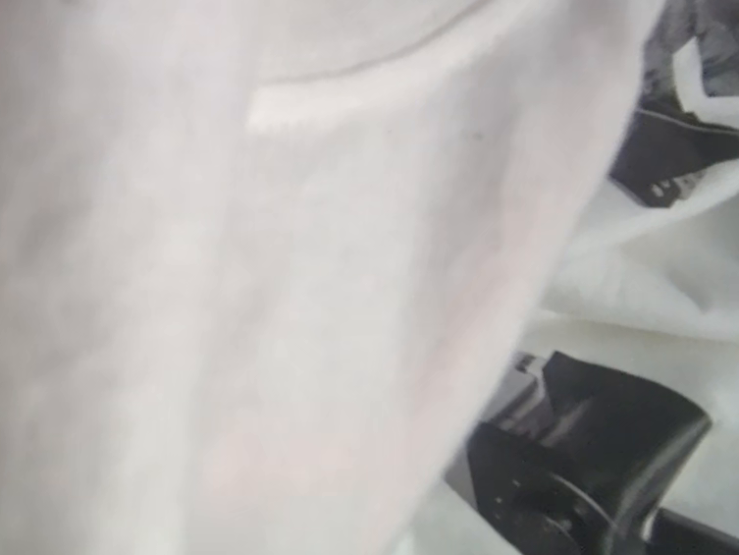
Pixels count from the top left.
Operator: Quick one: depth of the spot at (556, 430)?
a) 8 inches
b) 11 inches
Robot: a
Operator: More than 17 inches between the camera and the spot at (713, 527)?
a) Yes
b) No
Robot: b
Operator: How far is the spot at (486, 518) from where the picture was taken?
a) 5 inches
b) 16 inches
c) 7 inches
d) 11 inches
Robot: c
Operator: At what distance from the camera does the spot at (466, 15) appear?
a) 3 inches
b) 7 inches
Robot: a
